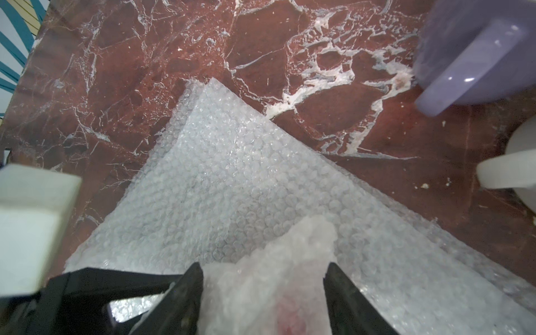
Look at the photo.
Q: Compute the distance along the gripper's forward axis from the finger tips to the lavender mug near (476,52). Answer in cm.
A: roughly 4.6 cm
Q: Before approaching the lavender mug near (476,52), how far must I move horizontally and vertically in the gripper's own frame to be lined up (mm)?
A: 105 mm right, then 93 mm up
